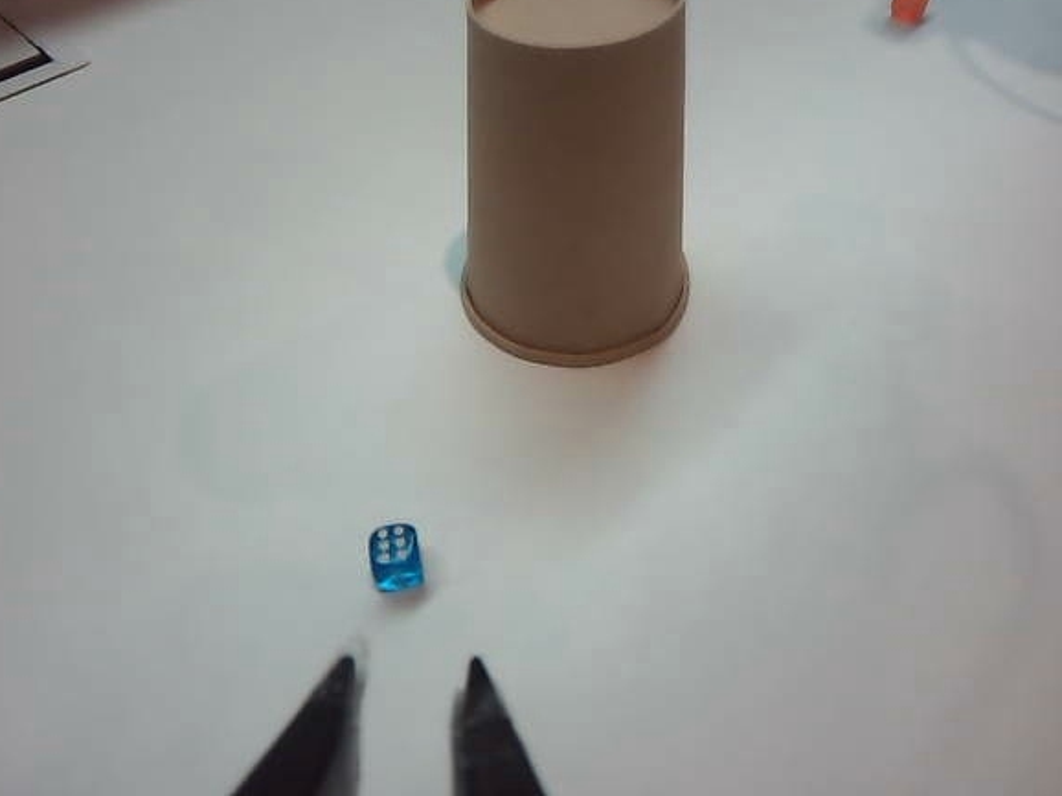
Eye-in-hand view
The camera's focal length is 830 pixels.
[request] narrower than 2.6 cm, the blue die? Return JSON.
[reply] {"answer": true}
